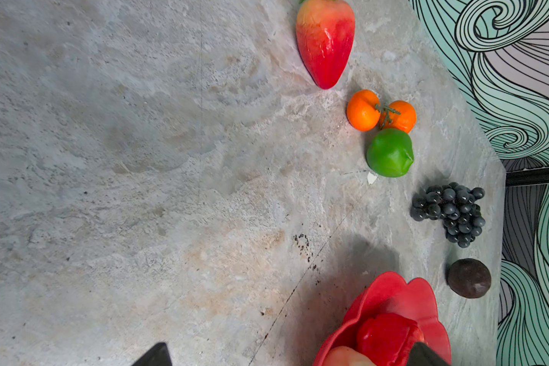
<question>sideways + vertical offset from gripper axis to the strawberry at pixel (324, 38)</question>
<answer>Right 3.6 cm, then up 11.1 cm.</answer>
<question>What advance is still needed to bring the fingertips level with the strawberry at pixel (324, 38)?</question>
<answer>21.7 cm.</answer>
